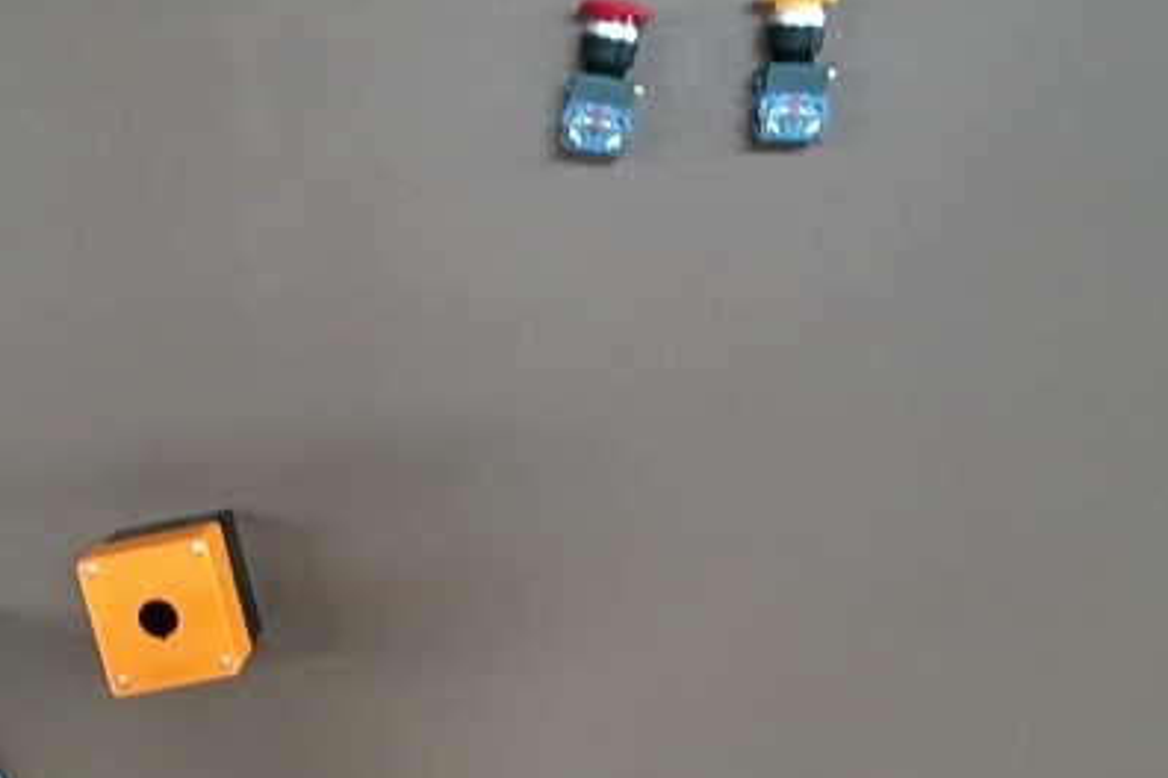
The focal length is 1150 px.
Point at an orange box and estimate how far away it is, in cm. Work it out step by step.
Pixel: (163, 590)
Opposite edges: (93, 626), (250, 585)
Size in the image = √((250 - 93)² + (626 - 585)²) = 162 px
True size ≈ 8.5 cm
Distance from the camera = focal length · true size / size in the image = 1150 · 8.5 / 162 = 60.3 cm
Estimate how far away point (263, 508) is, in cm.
65.6
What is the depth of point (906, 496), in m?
0.645
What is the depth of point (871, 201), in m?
0.618
